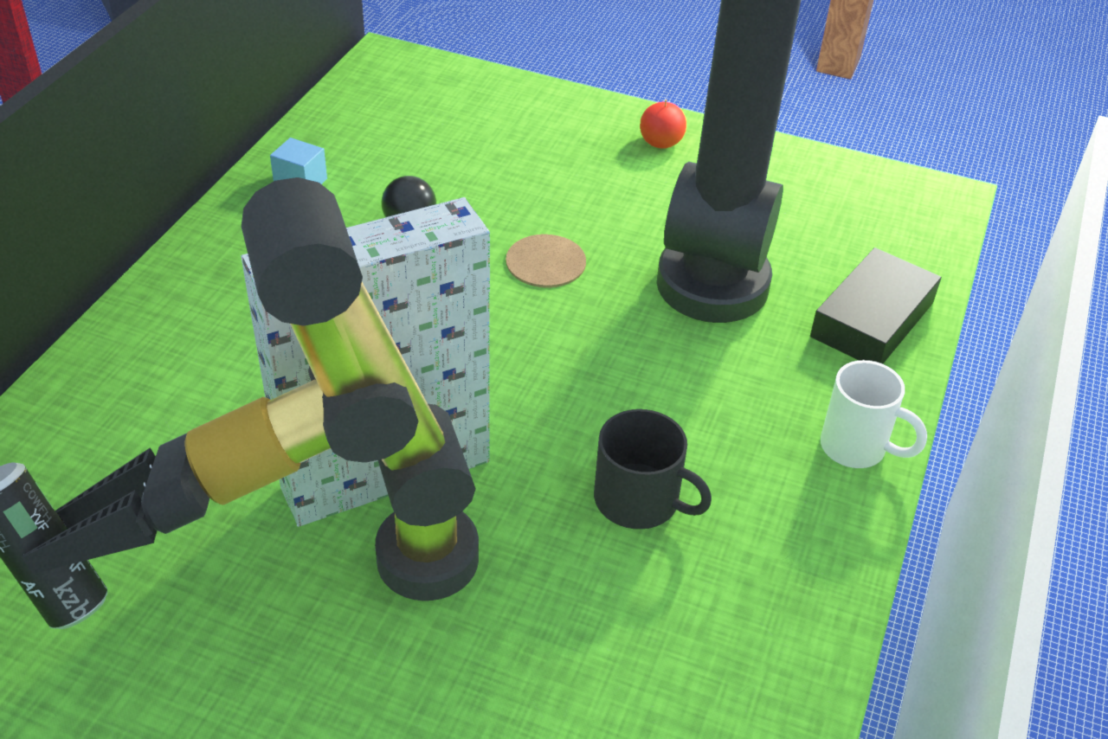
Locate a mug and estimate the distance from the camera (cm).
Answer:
(865, 425), 127.0 cm

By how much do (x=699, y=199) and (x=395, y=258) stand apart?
44.7 centimetres

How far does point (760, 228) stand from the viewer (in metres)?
1.380

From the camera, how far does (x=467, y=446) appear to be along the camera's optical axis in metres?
1.270

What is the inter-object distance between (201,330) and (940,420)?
1.357 meters

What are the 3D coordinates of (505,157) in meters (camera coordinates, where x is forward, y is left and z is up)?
(1.683, 0.063, 0.277)

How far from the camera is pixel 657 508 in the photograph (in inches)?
48.40

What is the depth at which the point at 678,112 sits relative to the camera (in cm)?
167.9

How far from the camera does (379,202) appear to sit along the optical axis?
5.262 feet

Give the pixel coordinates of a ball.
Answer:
[407,195]

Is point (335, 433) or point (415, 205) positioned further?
point (415, 205)

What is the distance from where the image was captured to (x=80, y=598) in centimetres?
103.3

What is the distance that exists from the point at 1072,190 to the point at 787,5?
59.3cm

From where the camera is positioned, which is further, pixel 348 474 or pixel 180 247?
pixel 180 247

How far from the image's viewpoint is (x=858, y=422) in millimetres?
1271

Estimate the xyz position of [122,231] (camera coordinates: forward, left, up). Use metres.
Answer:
(1.487, 0.499, 0.160)

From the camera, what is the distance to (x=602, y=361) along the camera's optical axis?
141.3cm

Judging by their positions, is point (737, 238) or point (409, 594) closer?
point (409, 594)

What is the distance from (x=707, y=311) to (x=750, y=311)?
0.174 feet
